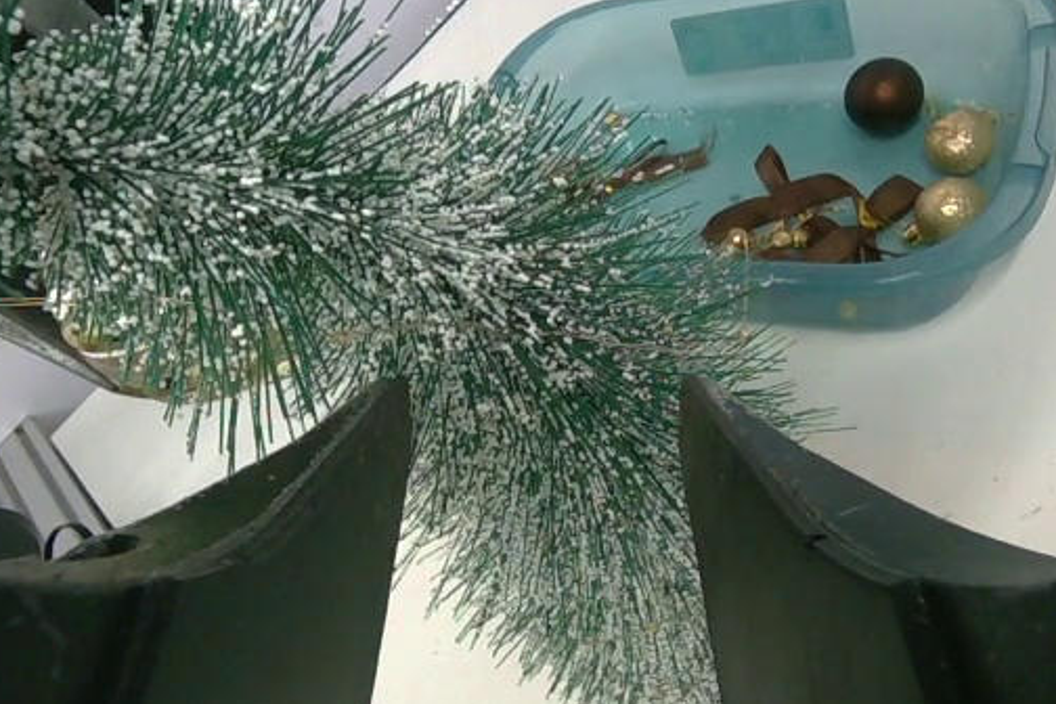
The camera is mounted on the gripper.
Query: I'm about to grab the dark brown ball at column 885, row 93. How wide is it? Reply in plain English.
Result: The width of the dark brown ball at column 885, row 93 is 4.6 cm.
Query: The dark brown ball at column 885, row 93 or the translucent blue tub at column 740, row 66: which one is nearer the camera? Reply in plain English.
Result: Weighing the dark brown ball at column 885, row 93 against the translucent blue tub at column 740, row 66 for camera distance, the nearer is the dark brown ball.
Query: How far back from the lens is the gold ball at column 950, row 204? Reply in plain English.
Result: The distance from the camera to the gold ball at column 950, row 204 is 44.2 cm.
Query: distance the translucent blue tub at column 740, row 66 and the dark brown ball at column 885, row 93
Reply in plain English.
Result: Taking depth into account, the translucent blue tub at column 740, row 66 and the dark brown ball at column 885, row 93 are 11.9 cm apart.
